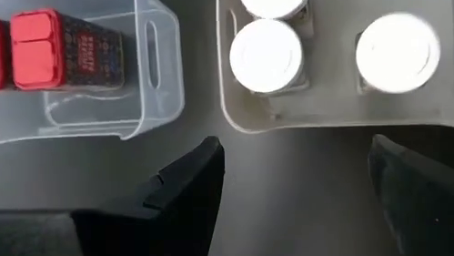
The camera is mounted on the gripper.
Can you tell whether the red spice box @ [66, 51] is broader than 13 cm?
A) No B) Yes
A)
Can you tell whether the red lid @ [35, 29] is broader than 9 cm?
A) No B) Yes
A)
Could you tell me how long the red lid @ [35, 29] is in the real world?
A) 25.6 cm B) 6.5 cm C) 50.9 cm D) 12.9 cm
B)
what depth is the red lid @ [35, 29] at
A) 24.4 cm B) 11.7 cm C) 35.3 cm D) 16.9 cm
A)
